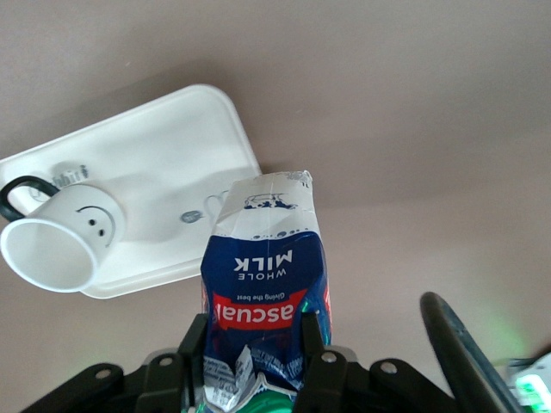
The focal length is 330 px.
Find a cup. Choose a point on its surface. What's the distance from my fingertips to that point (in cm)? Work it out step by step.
Where the fingertips would meet: at (255, 329), depth ≈ 16.4 cm
Cup: at (56, 247), depth ≈ 35.8 cm
Forward = object depth − fingertip depth = 35.8 − 16.4 = 19.4 cm
Right of the fingertips ≈ -22.9 cm
Down from the fingertips ≈ -1.7 cm
Distance = √(forward² + right² + down²) = √(19.4² + (-22.9)² + (-1.7)²) = 30.1 cm
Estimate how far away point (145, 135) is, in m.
0.347
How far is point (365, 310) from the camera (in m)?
0.485
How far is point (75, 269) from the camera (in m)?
0.352
